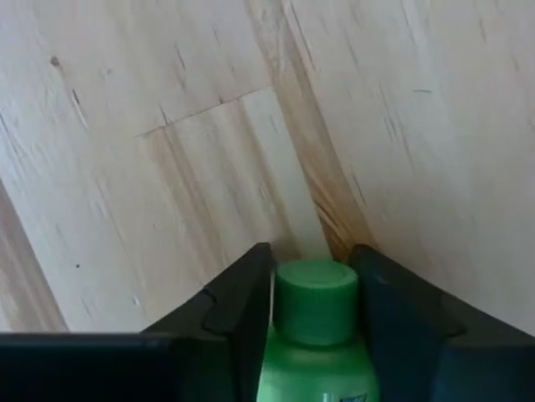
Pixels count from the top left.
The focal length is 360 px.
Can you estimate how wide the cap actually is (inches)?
0.8 inches
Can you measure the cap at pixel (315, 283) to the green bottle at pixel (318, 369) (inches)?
0.8 inches
